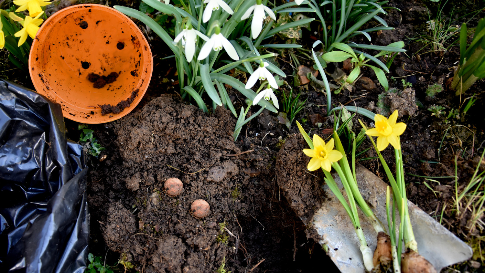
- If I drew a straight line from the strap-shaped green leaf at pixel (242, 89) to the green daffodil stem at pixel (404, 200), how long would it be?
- 22.4 cm.
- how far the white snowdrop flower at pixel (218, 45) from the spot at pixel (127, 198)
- 22.4 cm.
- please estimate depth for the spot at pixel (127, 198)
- 45.9 cm.
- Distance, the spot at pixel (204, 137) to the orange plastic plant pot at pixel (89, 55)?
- 21.1 cm.
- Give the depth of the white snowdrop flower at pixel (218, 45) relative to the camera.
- 35.6 cm.
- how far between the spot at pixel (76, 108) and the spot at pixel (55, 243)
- 18.6 cm.
